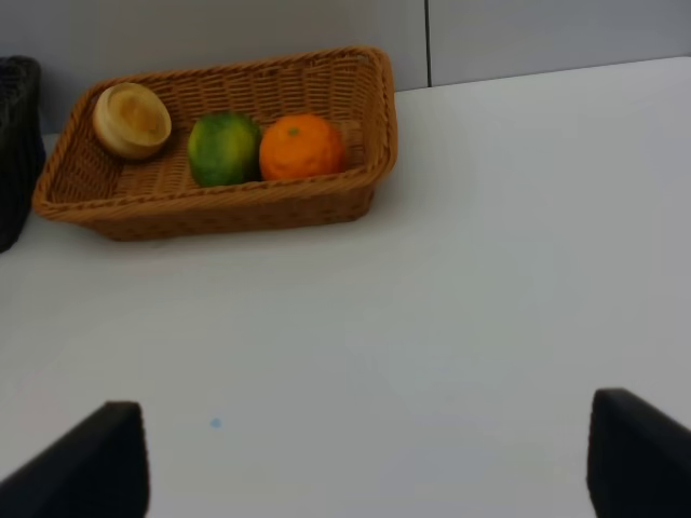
1. The tan basket at <217, 210> length?
Options: 302 millimeters | 655 millimeters
302 millimeters
2. I want to know how far the tan basket at <217, 210> is from the camera.
Options: 1027 millimeters | 527 millimeters | 2002 millimeters | 3903 millimeters
527 millimeters
